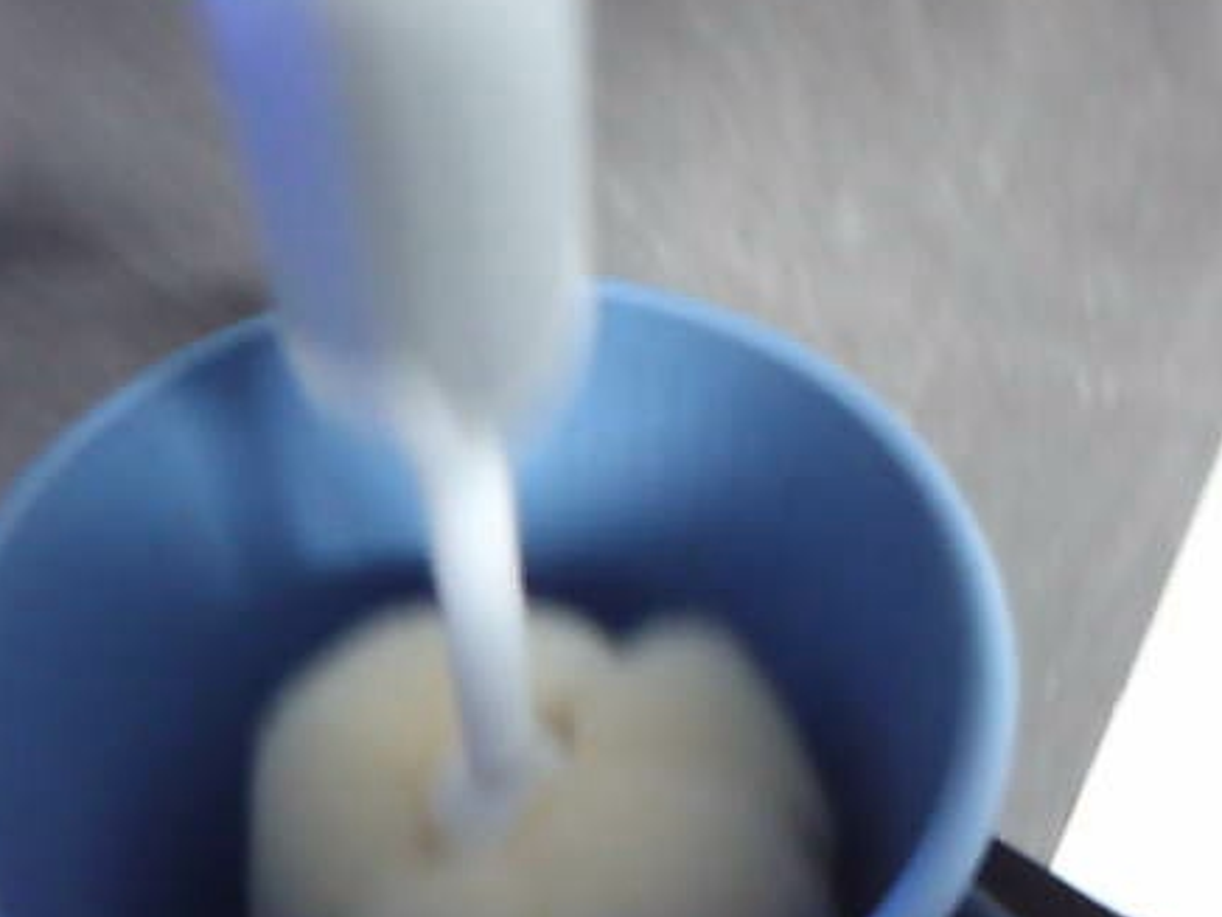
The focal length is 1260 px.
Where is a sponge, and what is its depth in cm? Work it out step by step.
Location: (533, 853)
Opposite edges: (249, 875), (828, 833)
Size in the image = √((828 − 249)² + (875 − 833)²) = 581 px
Physical size ≈ 5.3 cm
Depth = focal length × physical size ÷ size in the image = 1260 × 5.3 ÷ 581 = 11.5 cm
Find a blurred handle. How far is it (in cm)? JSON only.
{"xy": [393, 124], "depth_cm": 8.8}
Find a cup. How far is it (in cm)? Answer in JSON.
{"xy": [130, 716], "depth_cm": 11.1}
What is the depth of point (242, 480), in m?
0.116
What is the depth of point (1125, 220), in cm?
43.3
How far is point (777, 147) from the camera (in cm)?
27.1
